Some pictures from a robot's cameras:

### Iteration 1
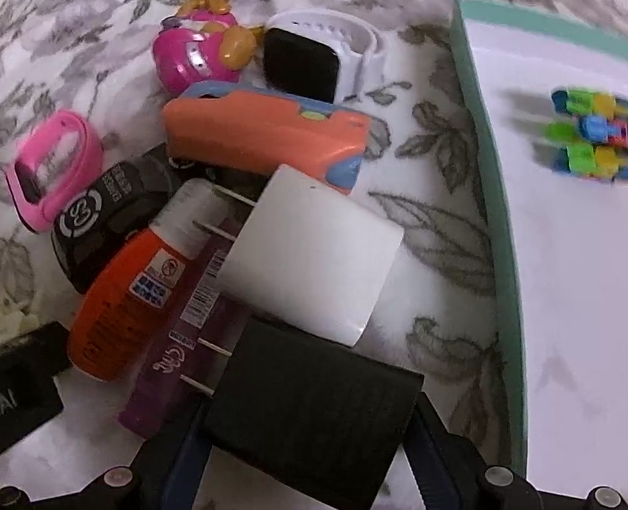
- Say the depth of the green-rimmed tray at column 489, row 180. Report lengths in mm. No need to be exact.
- About 124 mm

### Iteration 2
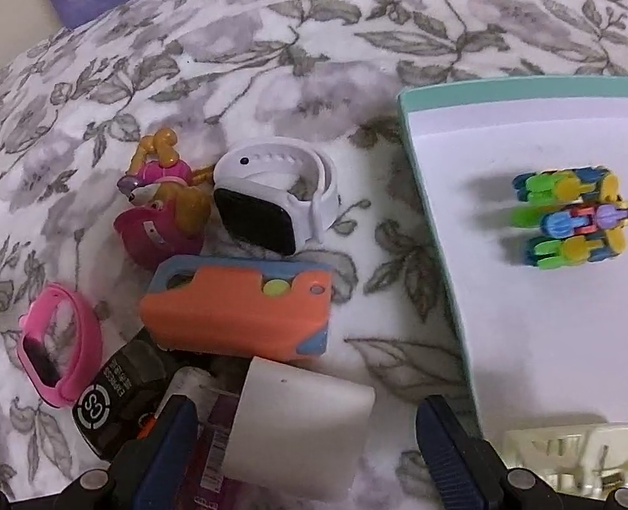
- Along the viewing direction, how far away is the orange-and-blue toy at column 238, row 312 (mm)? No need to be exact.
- About 134 mm
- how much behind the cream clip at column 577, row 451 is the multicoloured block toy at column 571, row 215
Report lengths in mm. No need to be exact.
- About 36 mm

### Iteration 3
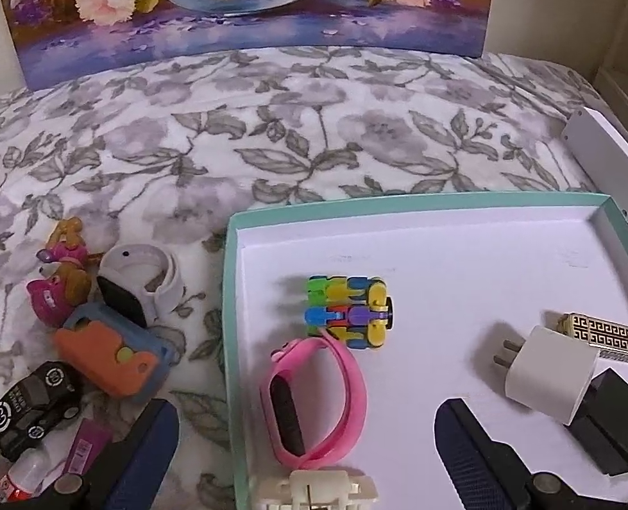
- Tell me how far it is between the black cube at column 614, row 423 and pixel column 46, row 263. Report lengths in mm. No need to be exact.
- About 346 mm
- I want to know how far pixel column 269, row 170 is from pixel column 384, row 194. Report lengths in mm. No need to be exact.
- About 86 mm
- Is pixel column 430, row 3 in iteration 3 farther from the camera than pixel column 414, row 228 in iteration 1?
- Yes
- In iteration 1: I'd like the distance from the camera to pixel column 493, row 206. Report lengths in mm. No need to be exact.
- About 122 mm

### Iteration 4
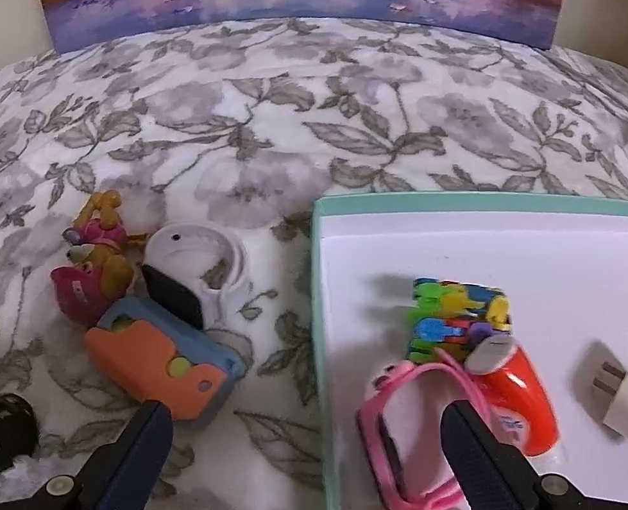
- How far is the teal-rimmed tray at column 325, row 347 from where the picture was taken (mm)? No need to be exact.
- About 160 mm
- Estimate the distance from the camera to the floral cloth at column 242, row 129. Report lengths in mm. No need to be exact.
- About 261 mm
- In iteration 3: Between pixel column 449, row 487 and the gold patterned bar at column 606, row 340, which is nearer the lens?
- Pixel column 449, row 487
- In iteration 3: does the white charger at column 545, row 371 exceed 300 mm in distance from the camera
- No
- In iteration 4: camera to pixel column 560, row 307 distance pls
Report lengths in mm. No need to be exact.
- About 186 mm
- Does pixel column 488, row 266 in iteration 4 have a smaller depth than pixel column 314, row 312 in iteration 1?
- No
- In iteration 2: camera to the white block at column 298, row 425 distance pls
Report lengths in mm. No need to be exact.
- About 113 mm
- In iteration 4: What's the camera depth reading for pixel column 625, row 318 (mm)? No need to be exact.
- About 182 mm
